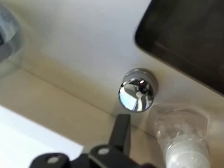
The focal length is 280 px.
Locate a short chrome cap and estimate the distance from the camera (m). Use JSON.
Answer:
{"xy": [137, 92], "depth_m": 0.306}

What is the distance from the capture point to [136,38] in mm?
356

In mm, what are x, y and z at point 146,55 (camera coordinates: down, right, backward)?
(-36, 44, -352)

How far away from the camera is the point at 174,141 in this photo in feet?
0.87

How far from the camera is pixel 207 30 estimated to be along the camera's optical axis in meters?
0.49

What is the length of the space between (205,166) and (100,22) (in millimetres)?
209

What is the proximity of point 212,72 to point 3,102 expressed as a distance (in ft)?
1.22

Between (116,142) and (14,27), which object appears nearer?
(116,142)

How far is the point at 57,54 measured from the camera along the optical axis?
36.8cm

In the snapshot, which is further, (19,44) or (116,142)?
(19,44)

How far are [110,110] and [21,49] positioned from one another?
5.38 inches

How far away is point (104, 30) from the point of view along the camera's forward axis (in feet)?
1.15

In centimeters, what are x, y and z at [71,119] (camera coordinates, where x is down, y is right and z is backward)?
(4.0, -4.5, -32.3)

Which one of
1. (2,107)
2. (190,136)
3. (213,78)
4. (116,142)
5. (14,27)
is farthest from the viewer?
(213,78)

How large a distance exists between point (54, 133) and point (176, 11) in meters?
0.32

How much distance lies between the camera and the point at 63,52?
36.6 centimetres

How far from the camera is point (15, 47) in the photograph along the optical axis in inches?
13.94

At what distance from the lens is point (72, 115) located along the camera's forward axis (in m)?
0.33
